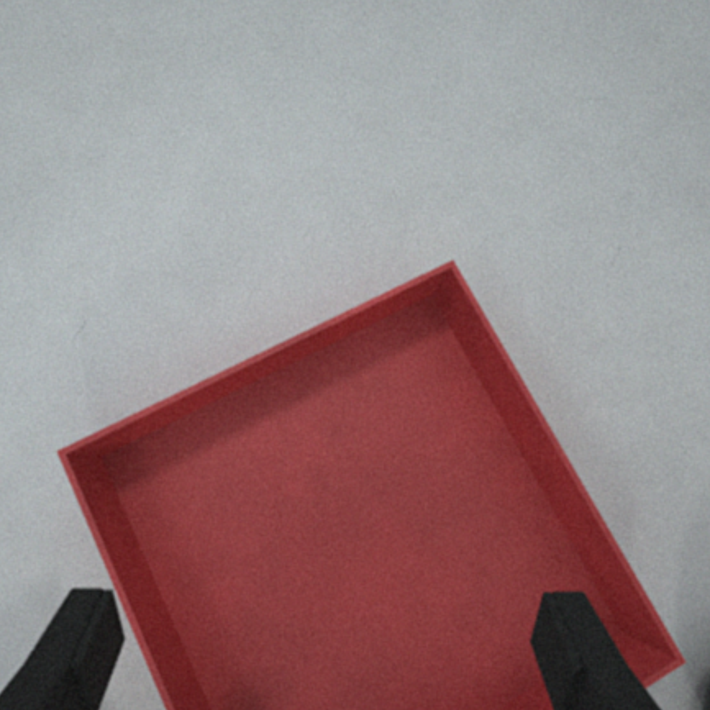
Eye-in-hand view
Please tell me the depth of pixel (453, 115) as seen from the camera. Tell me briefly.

Approximately 12 inches.

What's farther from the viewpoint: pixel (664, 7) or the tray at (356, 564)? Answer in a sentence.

That would be pixel (664, 7).

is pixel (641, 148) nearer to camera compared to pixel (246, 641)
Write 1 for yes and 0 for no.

0

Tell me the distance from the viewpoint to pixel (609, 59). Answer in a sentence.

Pixel (609, 59) sits about 13 inches away.

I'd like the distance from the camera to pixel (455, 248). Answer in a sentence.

Pixel (455, 248) sits about 11 inches away.

